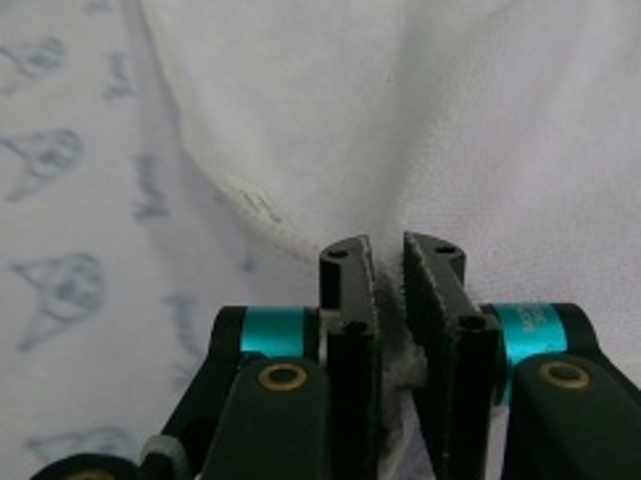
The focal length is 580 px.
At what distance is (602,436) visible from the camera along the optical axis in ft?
0.193

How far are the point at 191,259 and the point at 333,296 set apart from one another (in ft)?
0.224

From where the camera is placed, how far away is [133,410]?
0.443 ft

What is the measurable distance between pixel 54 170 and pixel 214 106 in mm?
54

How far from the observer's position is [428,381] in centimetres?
9.0

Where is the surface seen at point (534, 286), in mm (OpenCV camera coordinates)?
(50, 11, 133)

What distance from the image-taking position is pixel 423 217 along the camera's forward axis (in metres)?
0.141

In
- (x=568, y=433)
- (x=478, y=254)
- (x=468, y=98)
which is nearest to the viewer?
(x=568, y=433)

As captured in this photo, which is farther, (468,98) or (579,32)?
(579,32)

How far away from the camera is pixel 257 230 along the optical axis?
0.158 m

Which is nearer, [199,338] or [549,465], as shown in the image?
[549,465]

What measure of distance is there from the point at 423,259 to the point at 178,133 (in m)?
0.112

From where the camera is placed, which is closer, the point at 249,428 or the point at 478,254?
the point at 249,428

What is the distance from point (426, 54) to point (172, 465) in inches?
6.34

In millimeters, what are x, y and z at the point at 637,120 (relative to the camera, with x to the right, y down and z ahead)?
(92, -35, 167)

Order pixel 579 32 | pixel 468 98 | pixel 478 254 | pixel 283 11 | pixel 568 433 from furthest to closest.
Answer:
1. pixel 283 11
2. pixel 579 32
3. pixel 468 98
4. pixel 478 254
5. pixel 568 433

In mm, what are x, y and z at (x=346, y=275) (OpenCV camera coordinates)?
(4, 6, 95)

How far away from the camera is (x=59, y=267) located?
6.32 inches

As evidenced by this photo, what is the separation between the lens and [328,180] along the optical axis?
0.170 meters

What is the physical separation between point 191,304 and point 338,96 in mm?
84

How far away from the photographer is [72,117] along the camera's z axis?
195mm

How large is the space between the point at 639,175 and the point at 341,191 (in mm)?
81

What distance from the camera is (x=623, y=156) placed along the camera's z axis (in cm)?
16.1
